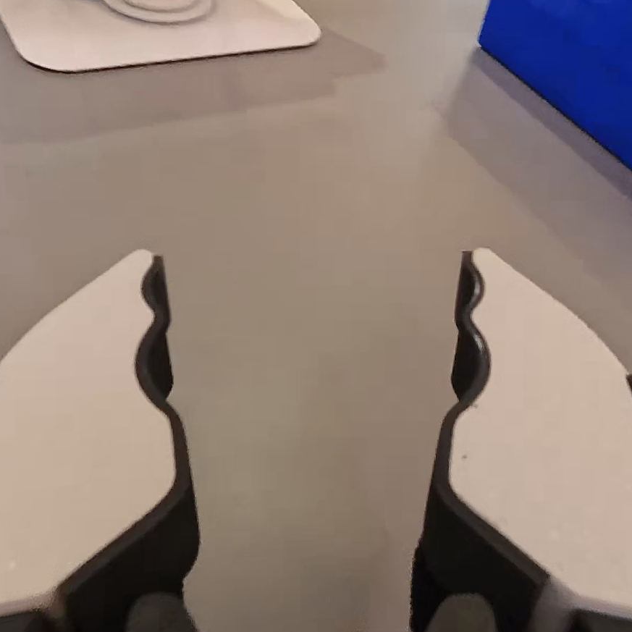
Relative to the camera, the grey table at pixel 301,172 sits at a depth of 352 mm.
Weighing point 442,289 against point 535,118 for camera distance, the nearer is point 442,289.
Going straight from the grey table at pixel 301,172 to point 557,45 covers 242 mm.
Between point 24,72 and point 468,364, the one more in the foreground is point 468,364.
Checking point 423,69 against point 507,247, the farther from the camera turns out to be point 423,69.
